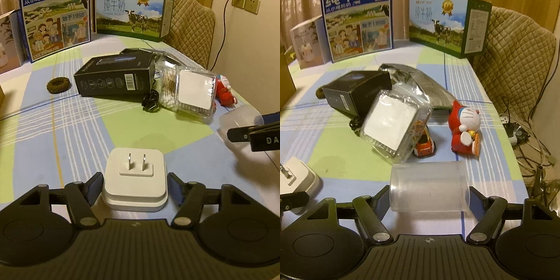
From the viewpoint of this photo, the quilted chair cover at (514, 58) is 573 mm away.
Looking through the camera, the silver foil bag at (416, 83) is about 259 mm away.
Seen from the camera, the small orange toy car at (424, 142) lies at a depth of 213 mm.
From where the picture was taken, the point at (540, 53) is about 523 mm away.
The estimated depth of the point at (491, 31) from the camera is 510 mm.
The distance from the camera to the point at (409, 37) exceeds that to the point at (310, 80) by 172 mm.
